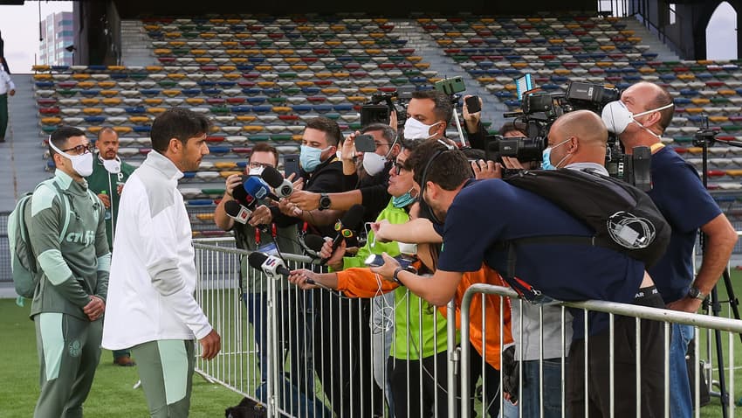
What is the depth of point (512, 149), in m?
3.57
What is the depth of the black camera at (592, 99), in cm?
391.2
